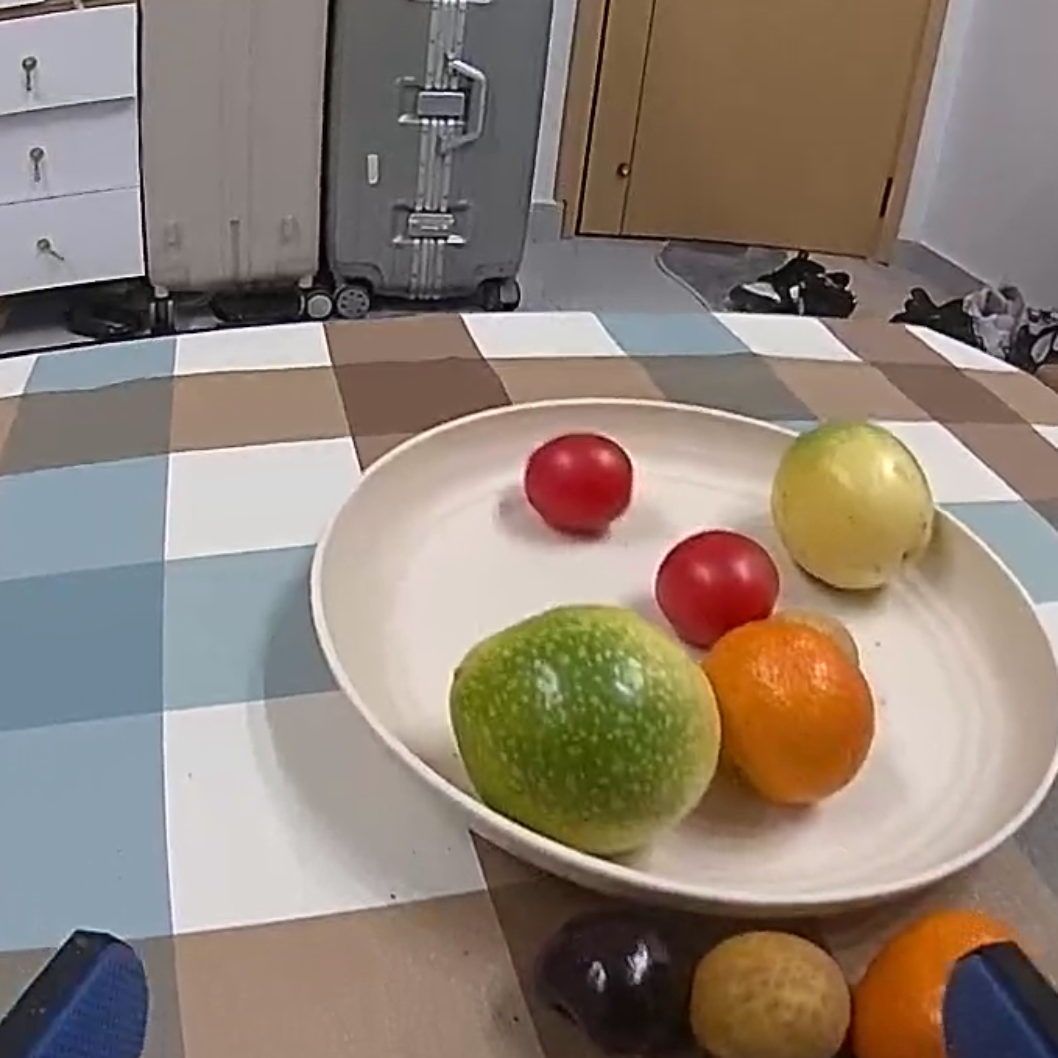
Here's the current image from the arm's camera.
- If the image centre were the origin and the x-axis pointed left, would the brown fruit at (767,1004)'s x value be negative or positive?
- negative
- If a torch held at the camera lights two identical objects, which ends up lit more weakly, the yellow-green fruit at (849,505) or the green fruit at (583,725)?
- the yellow-green fruit
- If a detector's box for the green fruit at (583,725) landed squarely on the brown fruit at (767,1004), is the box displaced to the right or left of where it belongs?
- right
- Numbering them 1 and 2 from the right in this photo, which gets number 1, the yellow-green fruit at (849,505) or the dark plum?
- the yellow-green fruit
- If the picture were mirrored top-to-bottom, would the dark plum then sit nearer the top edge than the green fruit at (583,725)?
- yes
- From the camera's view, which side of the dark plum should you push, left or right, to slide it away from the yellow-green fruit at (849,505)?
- right
